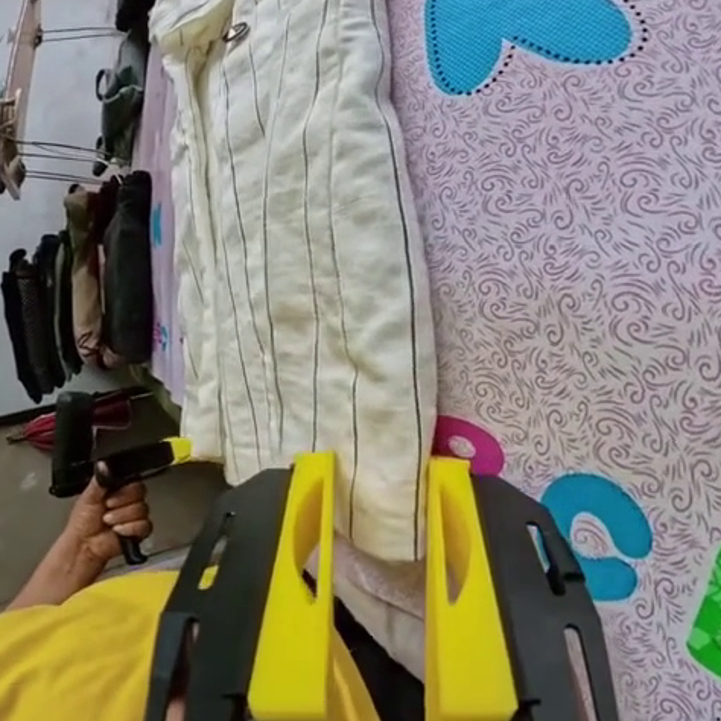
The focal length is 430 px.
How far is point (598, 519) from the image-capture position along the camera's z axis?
122 mm

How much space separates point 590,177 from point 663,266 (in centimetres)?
3.7

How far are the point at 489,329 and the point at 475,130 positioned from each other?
0.258 feet

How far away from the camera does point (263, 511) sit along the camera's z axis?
0.09m

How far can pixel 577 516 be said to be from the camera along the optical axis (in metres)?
0.13

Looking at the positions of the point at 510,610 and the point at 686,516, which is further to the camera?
the point at 686,516

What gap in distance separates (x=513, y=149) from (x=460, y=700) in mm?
163

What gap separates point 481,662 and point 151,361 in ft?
2.86

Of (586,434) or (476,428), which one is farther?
(476,428)

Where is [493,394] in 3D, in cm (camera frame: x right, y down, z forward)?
(5.1, 1.2, 15.8)

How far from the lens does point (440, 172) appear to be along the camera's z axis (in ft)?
0.56

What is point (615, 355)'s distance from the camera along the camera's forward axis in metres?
0.12

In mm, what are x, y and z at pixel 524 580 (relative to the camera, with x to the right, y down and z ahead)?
(33, 42, 72)

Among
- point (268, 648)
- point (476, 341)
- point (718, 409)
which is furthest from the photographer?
point (476, 341)

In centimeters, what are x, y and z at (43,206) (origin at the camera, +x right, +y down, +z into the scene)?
(-122.5, -66.9, 139.9)

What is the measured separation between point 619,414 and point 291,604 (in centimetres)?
10.9

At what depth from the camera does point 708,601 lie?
8.6cm

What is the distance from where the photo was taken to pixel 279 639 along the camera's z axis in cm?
6.1

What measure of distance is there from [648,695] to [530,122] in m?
0.20

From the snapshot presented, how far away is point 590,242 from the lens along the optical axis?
12.3cm

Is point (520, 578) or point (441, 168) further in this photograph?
point (441, 168)

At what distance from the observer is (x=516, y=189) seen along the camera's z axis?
0.14 metres

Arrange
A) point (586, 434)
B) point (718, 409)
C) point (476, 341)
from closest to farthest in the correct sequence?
point (718, 409), point (586, 434), point (476, 341)
